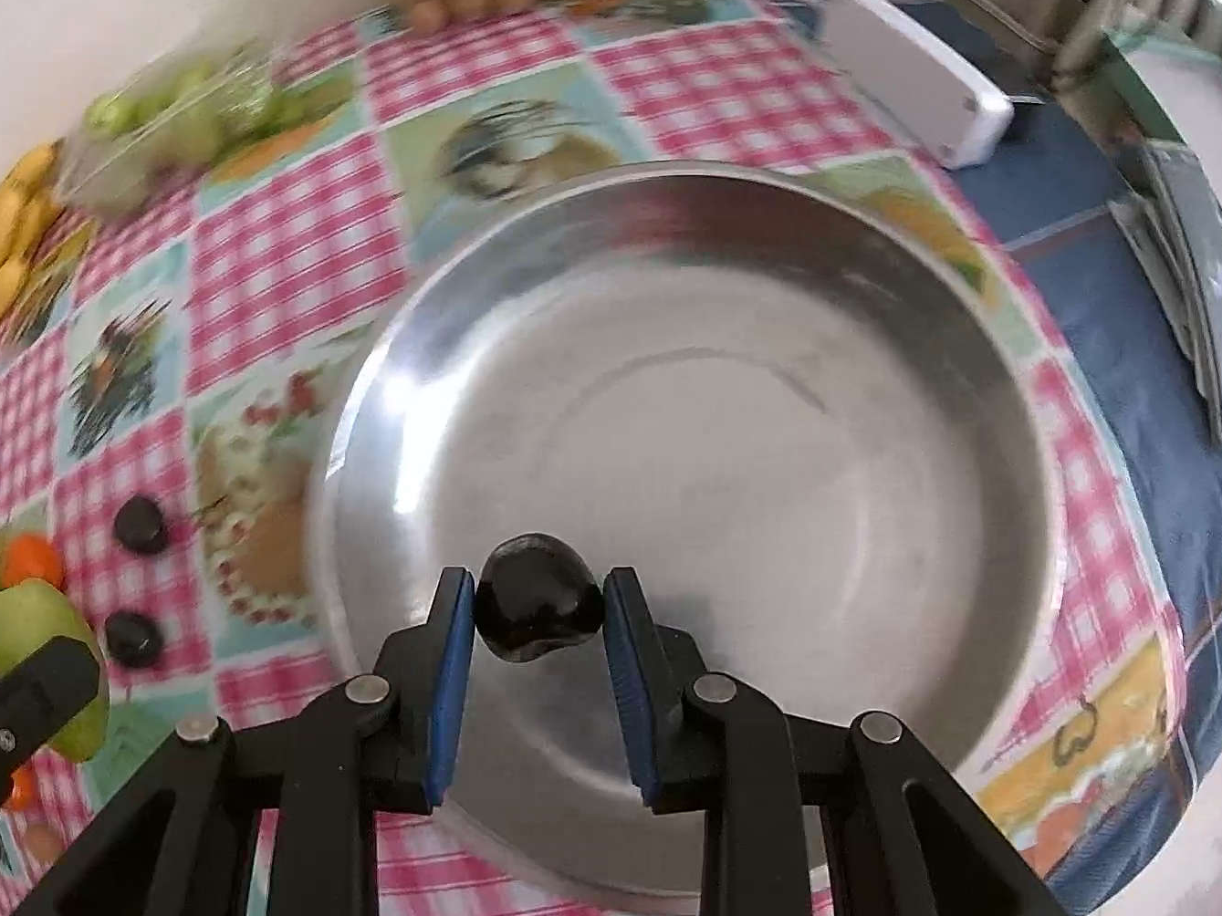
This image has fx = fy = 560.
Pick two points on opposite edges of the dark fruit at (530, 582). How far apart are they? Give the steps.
Actual size ≈ 2.7 cm
Opposite edges: (515, 536), (553, 652)
Size in the image = √((553 − 515)² + (652 − 536)²) = 122 px
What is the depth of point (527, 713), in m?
0.158
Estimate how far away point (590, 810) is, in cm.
13.6
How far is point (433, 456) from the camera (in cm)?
19.1
